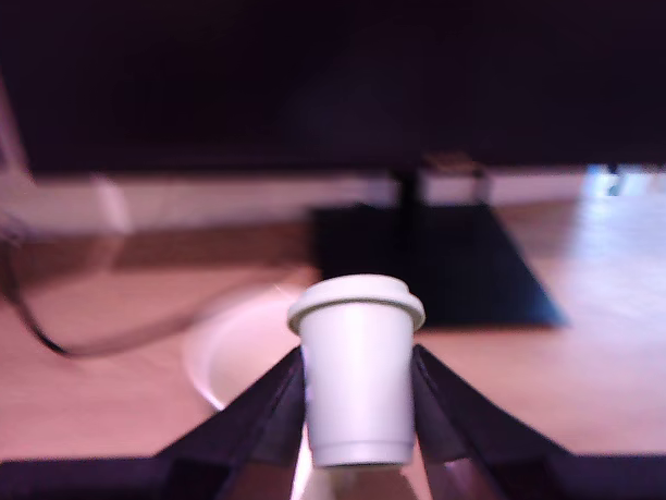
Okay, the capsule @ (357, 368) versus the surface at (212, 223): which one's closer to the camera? the capsule @ (357, 368)
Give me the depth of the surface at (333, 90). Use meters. roughly 0.28 m
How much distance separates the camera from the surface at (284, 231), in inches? roughly 19 in
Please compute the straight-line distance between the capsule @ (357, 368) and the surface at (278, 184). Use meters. roughly 0.39 m
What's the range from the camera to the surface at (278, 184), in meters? roughly 0.49 m
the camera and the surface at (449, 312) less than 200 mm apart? no
